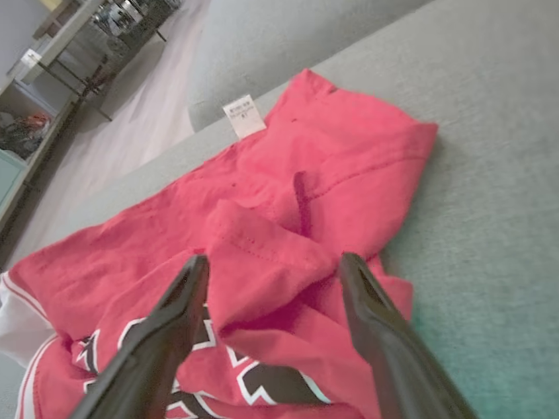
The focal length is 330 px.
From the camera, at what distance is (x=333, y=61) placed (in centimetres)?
28.3

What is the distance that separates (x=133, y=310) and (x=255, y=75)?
37.6 cm

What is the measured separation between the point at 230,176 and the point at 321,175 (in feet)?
0.316

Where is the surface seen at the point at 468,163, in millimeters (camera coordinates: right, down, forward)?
(87, -21, 154)

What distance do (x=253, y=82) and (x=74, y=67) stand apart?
8.684 feet

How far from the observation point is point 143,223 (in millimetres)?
232

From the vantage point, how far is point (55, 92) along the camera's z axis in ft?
7.000

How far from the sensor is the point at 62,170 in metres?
1.984

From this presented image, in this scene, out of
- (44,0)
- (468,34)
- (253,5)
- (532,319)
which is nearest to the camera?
(532,319)

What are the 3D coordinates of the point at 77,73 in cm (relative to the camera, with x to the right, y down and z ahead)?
(-155.2, -104.8, 245.7)

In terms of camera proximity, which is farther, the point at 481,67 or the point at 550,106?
the point at 481,67

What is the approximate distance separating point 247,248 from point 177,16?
2.668 metres

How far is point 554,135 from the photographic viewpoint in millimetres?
139

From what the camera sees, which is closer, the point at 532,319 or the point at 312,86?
the point at 532,319

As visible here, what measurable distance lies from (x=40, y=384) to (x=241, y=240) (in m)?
0.169

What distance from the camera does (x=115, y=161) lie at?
1.535 m

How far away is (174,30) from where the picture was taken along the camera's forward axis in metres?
2.132

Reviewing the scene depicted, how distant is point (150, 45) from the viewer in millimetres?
2303

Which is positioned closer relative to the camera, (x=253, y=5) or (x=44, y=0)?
(x=253, y=5)

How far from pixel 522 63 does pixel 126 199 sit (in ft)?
1.191

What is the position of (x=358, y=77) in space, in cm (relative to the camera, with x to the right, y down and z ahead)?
(5.8, -9.6, 24.3)

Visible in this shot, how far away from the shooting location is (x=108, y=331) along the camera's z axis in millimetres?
164

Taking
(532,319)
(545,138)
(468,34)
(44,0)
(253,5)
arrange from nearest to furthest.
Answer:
(532,319) → (545,138) → (468,34) → (253,5) → (44,0)
